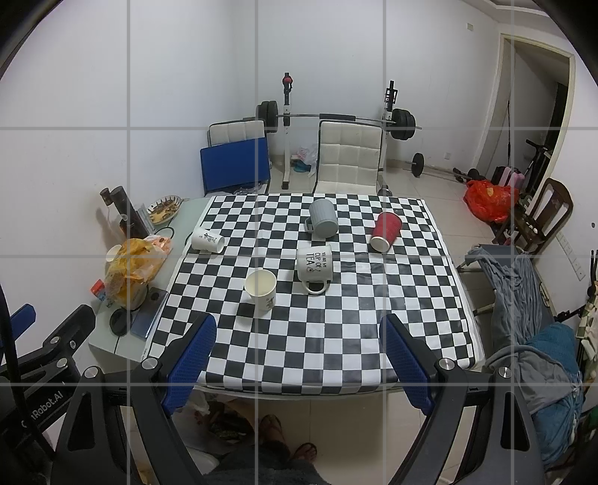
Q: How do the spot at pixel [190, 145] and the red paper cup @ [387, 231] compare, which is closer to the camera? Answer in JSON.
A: {"answer": "red paper cup @ [387, 231]"}
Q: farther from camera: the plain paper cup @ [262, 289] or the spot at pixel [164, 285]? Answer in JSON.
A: {"answer": "spot at pixel [164, 285]"}
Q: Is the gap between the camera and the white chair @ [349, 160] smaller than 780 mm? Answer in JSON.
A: {"answer": false}
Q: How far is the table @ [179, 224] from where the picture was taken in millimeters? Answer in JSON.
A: {"answer_mm": 821}
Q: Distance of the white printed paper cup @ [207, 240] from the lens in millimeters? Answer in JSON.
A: {"answer_mm": 675}
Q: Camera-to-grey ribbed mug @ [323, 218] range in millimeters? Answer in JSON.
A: {"answer_mm": 700}
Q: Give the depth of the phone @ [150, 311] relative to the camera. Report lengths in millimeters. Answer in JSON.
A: {"answer_mm": 564}
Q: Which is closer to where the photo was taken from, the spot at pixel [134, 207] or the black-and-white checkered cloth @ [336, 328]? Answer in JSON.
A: {"answer": "black-and-white checkered cloth @ [336, 328]"}
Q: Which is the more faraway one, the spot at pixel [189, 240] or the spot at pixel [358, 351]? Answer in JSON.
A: {"answer": "spot at pixel [189, 240]"}
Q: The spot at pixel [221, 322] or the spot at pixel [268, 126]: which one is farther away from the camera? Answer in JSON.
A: {"answer": "spot at pixel [268, 126]"}
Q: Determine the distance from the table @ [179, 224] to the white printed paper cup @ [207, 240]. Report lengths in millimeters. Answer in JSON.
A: {"answer_mm": 247}
